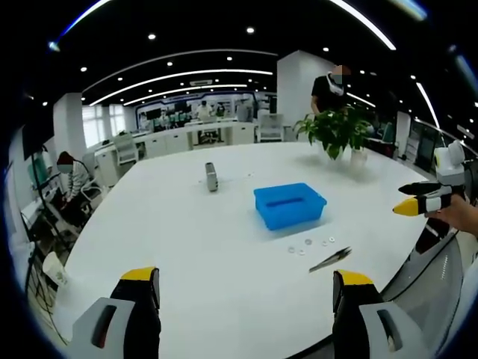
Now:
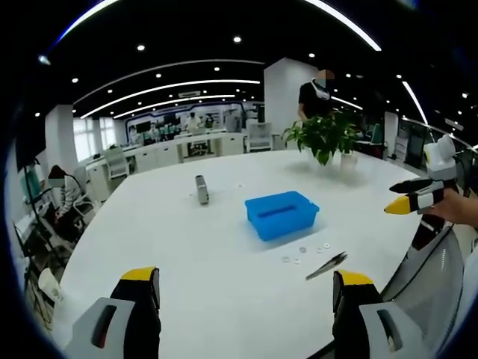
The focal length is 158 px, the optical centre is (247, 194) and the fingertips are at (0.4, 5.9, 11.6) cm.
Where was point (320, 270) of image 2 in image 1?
[324, 263]
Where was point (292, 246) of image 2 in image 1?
[298, 237]
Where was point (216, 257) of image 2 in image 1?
[222, 244]
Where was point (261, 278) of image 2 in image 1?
[266, 267]
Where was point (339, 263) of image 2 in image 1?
[342, 258]
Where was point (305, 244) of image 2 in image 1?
[311, 237]
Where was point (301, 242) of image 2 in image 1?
[307, 234]
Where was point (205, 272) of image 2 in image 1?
[211, 259]
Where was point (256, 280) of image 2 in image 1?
[261, 269]
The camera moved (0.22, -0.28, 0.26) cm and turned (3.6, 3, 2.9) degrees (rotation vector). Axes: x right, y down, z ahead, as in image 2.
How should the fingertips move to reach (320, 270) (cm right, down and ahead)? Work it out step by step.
Match in image 1: (324, 263)
Lens distortion: too large to triangulate
Depth ≈ 26.9 cm
Right of the camera ≈ 14.8 cm
Down from the camera ≈ 15.3 cm
From the fingertips = (right, down, depth) - fingertips = (14.8, 15.3, 26.9) - (0.4, 5.9, 11.6) = (14.4, 9.4, 15.3) cm
Would closing now pinch that exact spot? no
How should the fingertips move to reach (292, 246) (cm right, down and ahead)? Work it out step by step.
Match in image 1: (298, 237)
Lens distortion: small
With the camera's turn undone = (298, 237) rotated by (-3.6, -3, -2.9) degrees = (292, 245)
Parallax in y = 245 - 246 = -1 px, too small to triangulate
Depth ≈ 33.8 cm
Right of the camera ≈ 10.2 cm
Down from the camera ≈ 11.8 cm
From the fingertips = (right, down, depth) - fingertips = (10.2, 11.8, 33.8) - (0.4, 5.9, 11.6) = (9.8, 5.9, 22.2) cm
Would closing now pinch that exact spot? no
